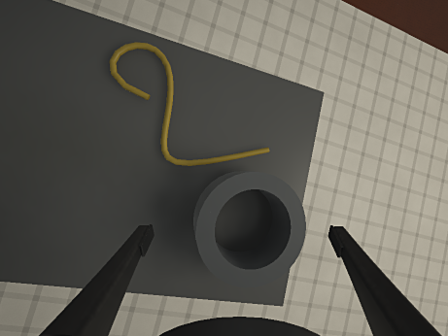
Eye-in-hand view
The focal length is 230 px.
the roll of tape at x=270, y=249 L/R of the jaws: right
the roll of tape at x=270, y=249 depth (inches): 10
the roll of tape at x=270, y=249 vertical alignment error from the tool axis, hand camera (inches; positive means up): -4
